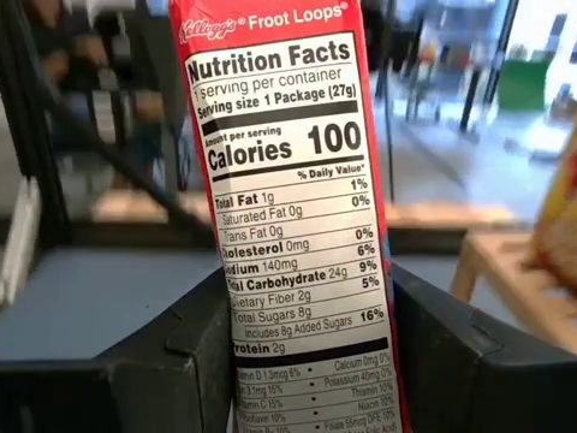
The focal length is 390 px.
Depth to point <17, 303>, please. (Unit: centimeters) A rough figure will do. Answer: 47
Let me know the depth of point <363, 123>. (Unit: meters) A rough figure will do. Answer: 0.08
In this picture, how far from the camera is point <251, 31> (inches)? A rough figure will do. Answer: 3
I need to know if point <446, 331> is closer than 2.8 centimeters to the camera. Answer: No.
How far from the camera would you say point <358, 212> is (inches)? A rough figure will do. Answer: 3
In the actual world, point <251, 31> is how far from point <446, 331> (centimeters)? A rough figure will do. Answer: 7
